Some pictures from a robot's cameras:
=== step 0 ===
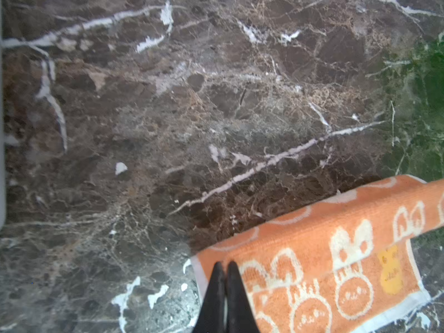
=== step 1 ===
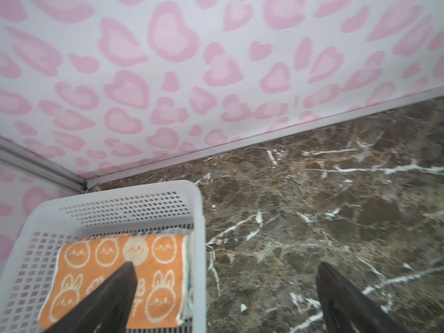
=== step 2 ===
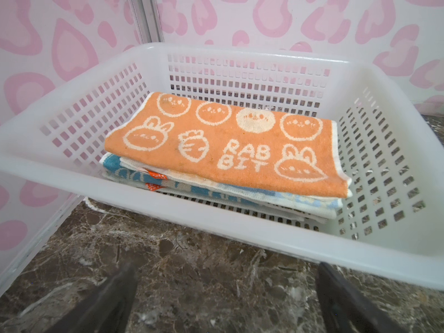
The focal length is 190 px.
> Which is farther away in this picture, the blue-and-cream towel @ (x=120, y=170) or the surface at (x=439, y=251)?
the blue-and-cream towel @ (x=120, y=170)
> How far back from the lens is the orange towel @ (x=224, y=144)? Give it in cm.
around 22.2 centimetres
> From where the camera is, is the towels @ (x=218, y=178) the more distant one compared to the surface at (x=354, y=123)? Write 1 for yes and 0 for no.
0
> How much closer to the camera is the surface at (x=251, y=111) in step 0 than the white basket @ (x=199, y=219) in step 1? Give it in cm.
9.0 centimetres
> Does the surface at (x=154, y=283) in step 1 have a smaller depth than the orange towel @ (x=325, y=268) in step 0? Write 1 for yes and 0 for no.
0
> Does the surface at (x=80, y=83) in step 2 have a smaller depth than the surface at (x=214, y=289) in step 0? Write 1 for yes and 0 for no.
0
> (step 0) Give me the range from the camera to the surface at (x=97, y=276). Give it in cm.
around 15.8 centimetres
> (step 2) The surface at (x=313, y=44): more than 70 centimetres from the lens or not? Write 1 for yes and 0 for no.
0
